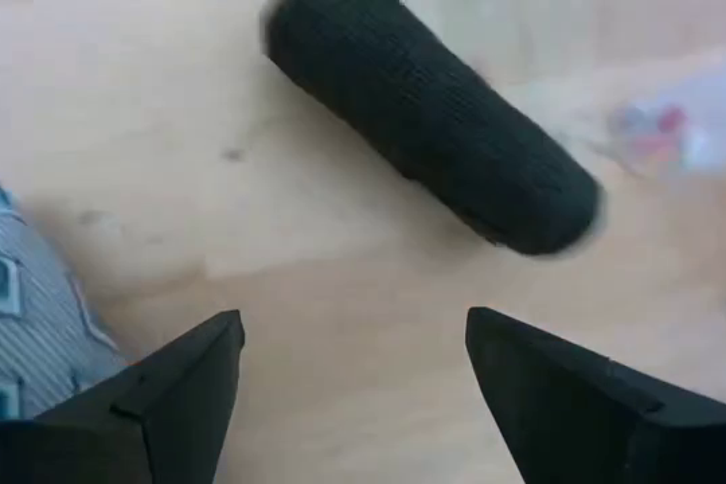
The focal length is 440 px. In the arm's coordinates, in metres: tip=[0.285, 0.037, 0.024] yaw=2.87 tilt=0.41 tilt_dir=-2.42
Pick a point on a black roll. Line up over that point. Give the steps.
Black roll: pixel (434, 128)
Going straight down, the gripper lands at: (325, 305)
Gap right in the image ~ 0.021 m
Gap up in the image ~ 0.050 m
Image right, in the arm's axes = (cos(yaw), sin(yaw)) = (cos(2.87), sin(2.87)) = (-0.963, 0.268)
Image up, in the arm's axes = (-sin(yaw), cos(yaw)) = (-0.268, -0.963)
Move = gap right * image right + gap up * image up = 0.021 * (-0.963, 0.268) + 0.050 * (-0.268, -0.963) = (-0.034, -0.043) m
New position = tip + move = (0.285, 0.037) + (-0.034, -0.043) = (0.251, -0.006) m
Length of the move = sqrt((-0.034)**2 + (-0.043)**2) = 0.055 m
Lined up before the move (within 0.02 m)? 0.055 >= 0.02, so no
